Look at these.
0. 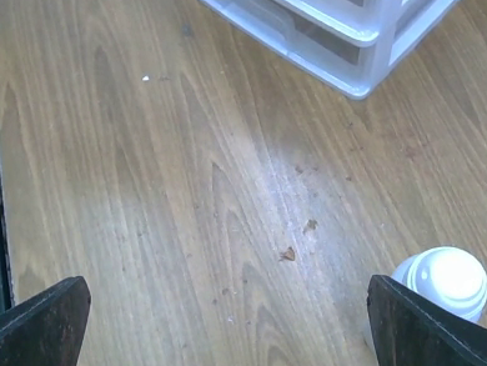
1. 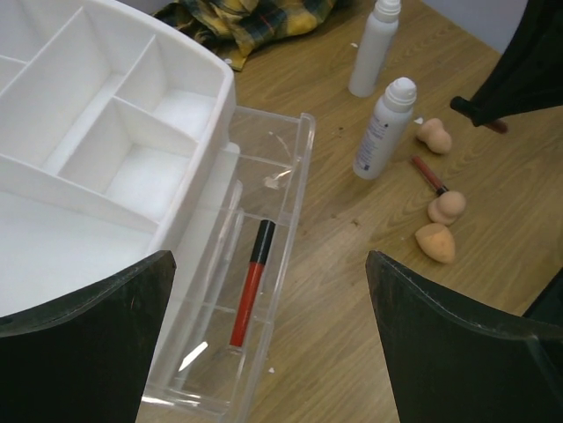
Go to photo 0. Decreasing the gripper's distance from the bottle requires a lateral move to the right.
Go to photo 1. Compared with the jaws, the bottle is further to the right in the image.
